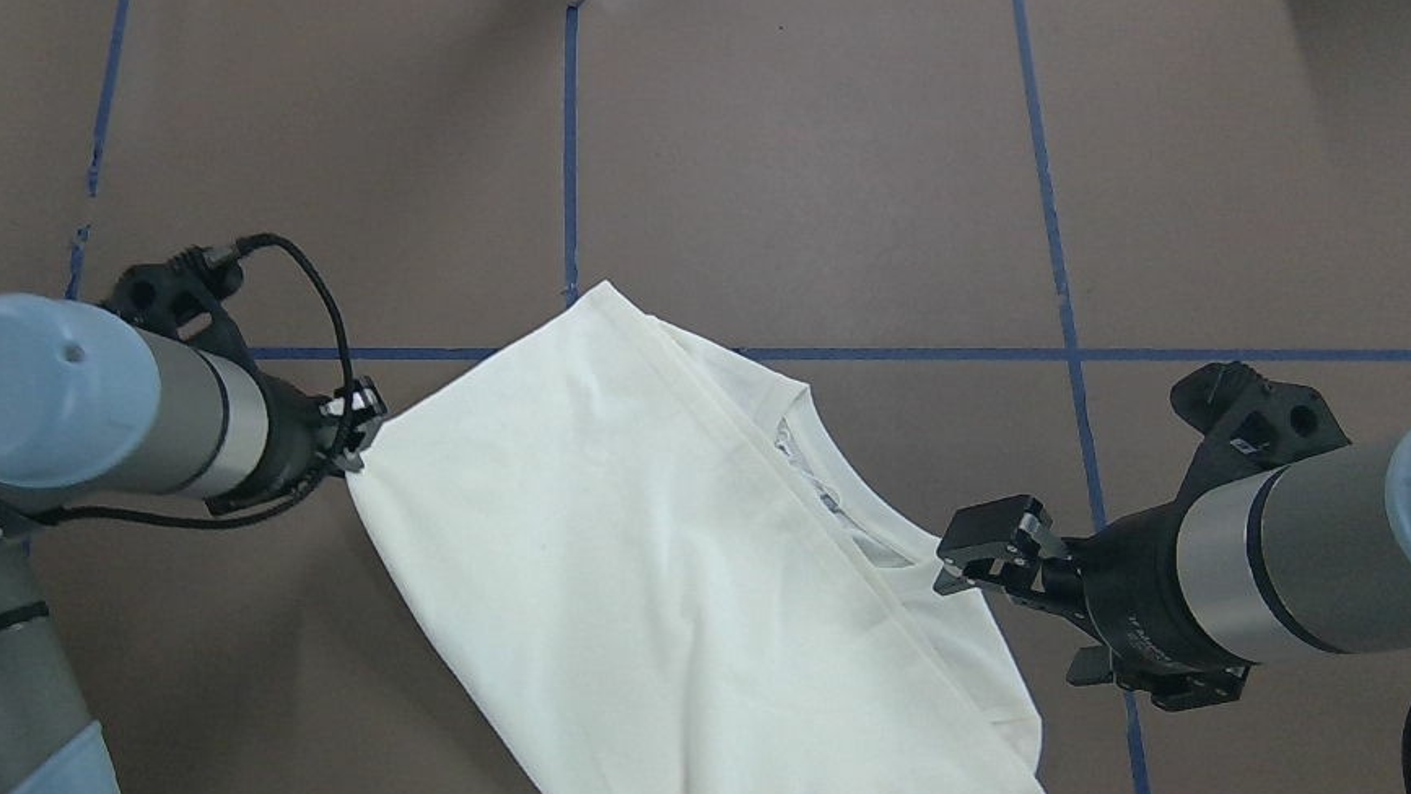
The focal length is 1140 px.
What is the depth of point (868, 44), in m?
1.016
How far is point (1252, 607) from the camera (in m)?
0.430
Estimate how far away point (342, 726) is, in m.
0.795
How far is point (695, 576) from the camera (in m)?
0.827
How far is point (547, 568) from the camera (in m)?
0.814
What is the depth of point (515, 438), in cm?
83.5
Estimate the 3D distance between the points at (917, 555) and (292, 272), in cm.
54.2
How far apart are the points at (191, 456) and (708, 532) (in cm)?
41.6
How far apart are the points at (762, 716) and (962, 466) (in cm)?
25.2
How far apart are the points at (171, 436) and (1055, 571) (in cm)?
41.1
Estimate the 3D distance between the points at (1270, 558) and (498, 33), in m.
0.811
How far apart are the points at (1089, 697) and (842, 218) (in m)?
0.422
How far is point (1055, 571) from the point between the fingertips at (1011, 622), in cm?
10.4
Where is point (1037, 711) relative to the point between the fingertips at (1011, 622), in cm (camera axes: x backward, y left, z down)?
-15.3, -7.4, 8.0
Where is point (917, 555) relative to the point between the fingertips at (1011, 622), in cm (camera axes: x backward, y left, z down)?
-20.2, -0.4, -2.6
